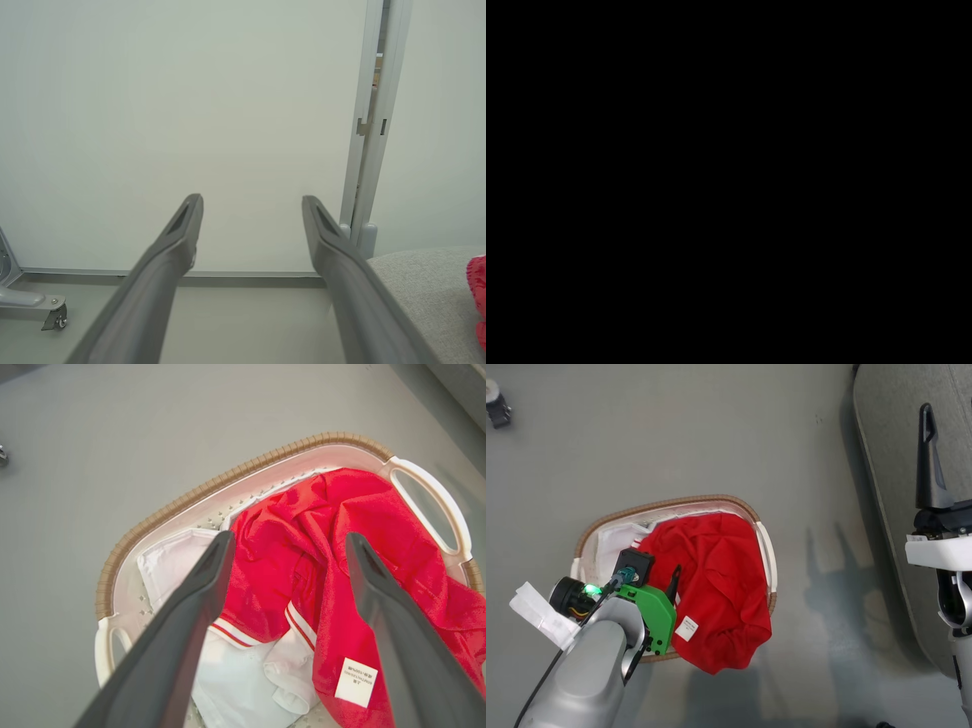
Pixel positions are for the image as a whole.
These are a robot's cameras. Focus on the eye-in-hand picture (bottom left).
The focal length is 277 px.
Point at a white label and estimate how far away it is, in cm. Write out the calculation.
Pixel: (355, 682)
Edges: (350, 702), (361, 664)
Span in the image = sqrt((361 - 350)^2 + (702 - 664)^2) = 40 px
Real span: about 3.1 cm
Depth = focal length * real span / span in the image = 277 * 3.1 / 40 = 21.5 cm
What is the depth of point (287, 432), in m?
0.442
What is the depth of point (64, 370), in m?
0.443
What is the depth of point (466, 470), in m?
0.443
